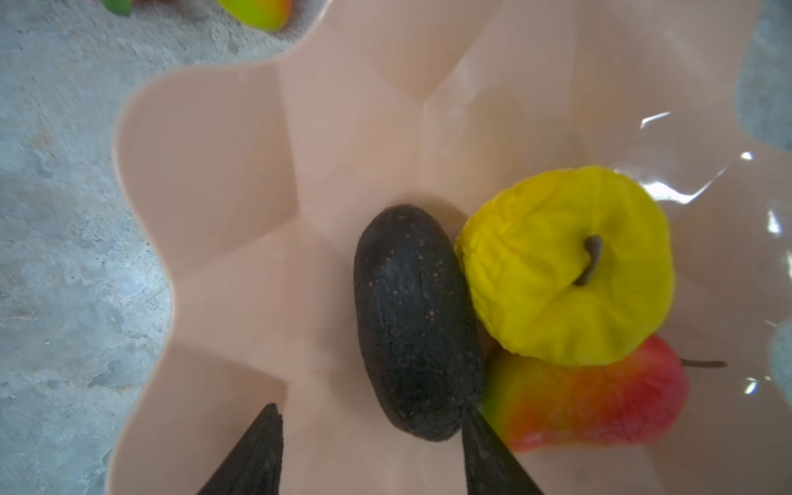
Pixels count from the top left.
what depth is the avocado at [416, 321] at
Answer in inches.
4.0 inches.
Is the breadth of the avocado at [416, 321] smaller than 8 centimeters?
Yes.
